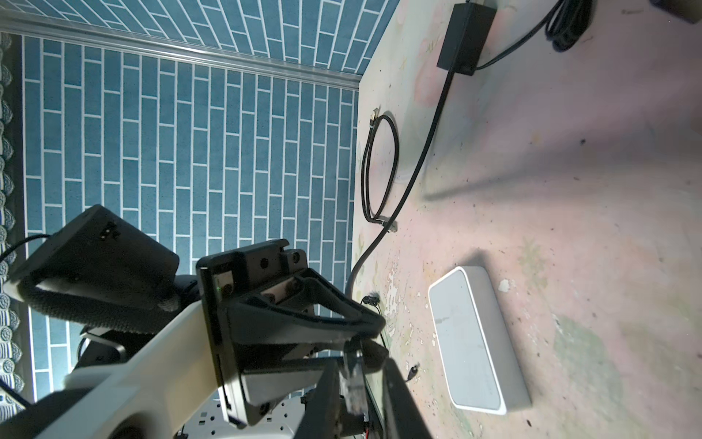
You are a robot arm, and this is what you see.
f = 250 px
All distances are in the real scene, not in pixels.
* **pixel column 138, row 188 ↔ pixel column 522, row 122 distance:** 870 mm
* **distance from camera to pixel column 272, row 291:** 135 mm
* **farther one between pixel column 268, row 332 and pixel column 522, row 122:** pixel column 522, row 122
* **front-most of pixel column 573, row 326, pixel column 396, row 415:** pixel column 396, row 415
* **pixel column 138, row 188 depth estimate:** 672 mm
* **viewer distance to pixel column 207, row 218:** 715 mm
